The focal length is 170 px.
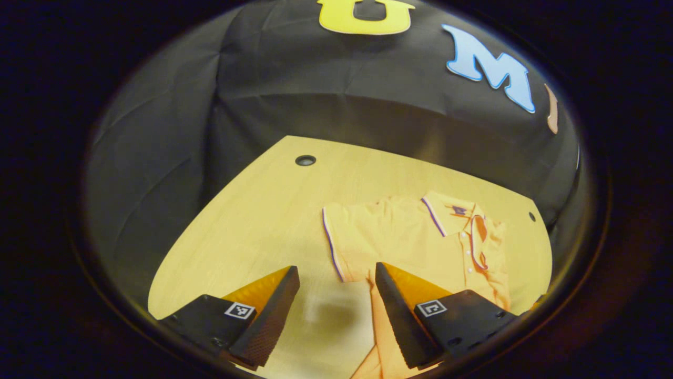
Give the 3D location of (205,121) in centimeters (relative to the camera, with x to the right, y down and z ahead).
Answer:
(-58.6, -36.6, 50.1)

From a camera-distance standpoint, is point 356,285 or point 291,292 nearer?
point 291,292

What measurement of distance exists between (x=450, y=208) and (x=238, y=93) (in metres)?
0.85

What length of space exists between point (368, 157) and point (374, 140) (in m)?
0.08

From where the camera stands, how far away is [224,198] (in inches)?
13.21

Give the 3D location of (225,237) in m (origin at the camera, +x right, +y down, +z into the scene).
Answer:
(-0.219, 0.094, 0.265)

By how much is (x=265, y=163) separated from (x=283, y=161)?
0.170 ft

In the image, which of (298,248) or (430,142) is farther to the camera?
(430,142)

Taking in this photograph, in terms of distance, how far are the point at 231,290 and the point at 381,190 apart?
38.8cm

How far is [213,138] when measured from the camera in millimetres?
593

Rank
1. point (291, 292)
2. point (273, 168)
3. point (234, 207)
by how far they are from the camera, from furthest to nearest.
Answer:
point (273, 168), point (234, 207), point (291, 292)

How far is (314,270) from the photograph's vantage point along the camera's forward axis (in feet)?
0.79

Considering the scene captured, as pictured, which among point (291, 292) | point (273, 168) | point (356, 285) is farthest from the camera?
point (273, 168)

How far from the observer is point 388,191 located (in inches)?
15.25

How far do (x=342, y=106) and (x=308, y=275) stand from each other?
51.0 centimetres

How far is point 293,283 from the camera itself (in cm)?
12.5

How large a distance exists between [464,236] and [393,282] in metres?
0.28

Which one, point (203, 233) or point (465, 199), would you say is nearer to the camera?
point (203, 233)

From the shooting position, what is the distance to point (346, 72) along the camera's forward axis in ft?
1.22

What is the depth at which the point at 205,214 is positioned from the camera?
0.29 meters

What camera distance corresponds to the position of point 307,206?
340 mm

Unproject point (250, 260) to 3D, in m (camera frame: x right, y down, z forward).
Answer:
(-0.151, 0.128, 0.240)

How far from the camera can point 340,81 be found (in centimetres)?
39.8
